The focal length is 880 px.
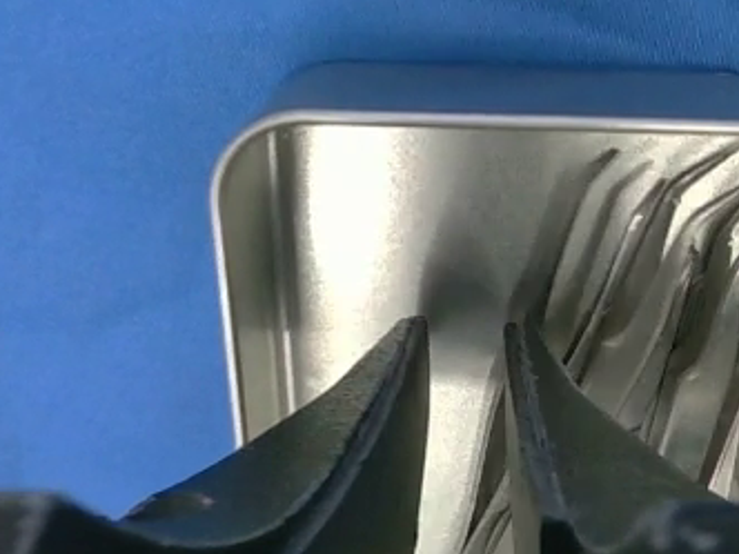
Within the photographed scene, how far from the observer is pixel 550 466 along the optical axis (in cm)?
8.3

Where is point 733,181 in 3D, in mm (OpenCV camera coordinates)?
(57, -15, 130)

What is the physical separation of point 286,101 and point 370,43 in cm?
2.2

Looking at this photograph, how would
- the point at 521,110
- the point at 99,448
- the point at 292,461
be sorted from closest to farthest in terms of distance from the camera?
the point at 292,461 < the point at 521,110 < the point at 99,448

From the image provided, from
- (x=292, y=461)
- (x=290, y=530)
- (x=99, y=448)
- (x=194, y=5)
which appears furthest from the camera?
(x=99, y=448)

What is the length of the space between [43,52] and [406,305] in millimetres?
71

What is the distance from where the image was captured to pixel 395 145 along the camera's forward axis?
14.1cm

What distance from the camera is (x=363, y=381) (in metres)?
0.11

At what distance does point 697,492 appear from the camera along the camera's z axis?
0.245 ft

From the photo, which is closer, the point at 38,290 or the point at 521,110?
the point at 521,110

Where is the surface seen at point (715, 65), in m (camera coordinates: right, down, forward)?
(0.054, -0.033, 0.130)

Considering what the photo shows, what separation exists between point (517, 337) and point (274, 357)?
47mm

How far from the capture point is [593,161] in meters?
0.13

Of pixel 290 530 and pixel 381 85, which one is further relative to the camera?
pixel 381 85

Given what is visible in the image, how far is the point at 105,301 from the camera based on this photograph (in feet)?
0.54

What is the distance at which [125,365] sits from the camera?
6.75 inches

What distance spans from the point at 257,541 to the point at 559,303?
97 mm

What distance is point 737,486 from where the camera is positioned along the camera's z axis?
0.15 meters

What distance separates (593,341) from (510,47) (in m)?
0.05

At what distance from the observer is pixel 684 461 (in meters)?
0.15

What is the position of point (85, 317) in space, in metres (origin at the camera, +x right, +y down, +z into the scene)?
(-0.051, 0.007, 0.168)

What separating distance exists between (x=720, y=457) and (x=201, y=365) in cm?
9.6
